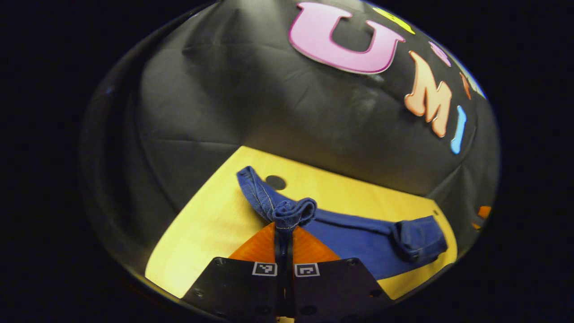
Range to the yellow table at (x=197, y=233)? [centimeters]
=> 16.4 cm
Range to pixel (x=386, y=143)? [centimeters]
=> 37.6 cm
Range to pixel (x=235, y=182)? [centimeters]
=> 29.8 cm
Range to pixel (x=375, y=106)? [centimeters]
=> 31.6 cm
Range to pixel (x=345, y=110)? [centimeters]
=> 33.7 cm
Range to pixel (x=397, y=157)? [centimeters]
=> 40.1 cm
